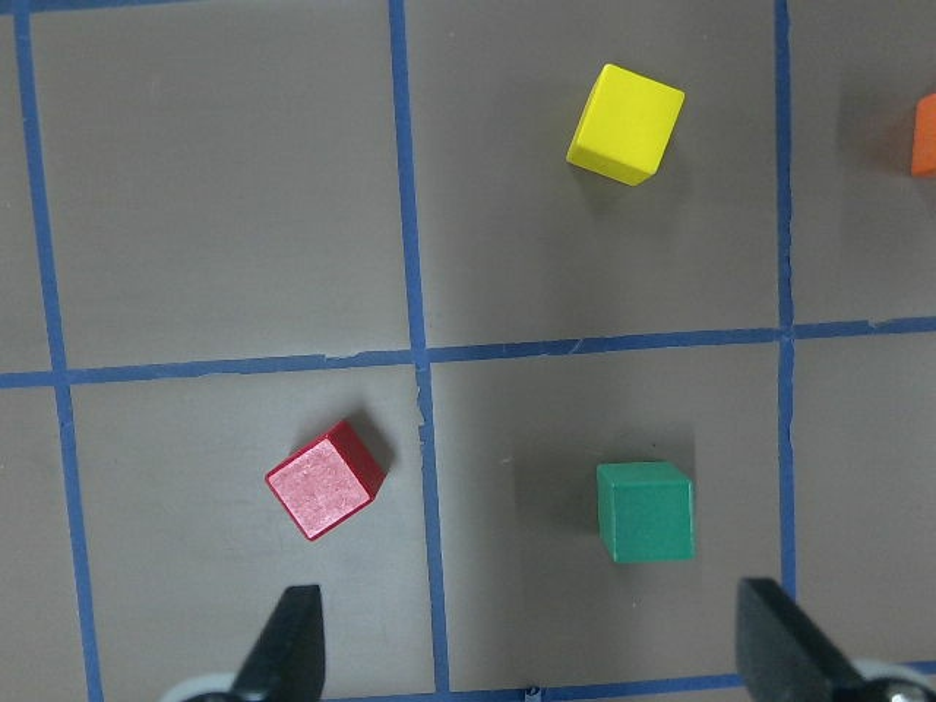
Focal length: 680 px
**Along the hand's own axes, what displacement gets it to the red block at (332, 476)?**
left 9.7 centimetres / down 4.3 centimetres / forward 23.9 centimetres

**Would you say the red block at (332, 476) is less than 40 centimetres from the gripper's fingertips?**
yes

